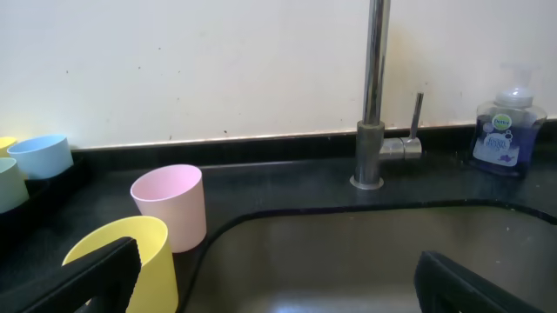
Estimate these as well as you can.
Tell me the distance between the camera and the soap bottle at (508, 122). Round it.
15 inches
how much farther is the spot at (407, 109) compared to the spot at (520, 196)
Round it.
4 inches
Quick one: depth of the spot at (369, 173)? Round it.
16 inches
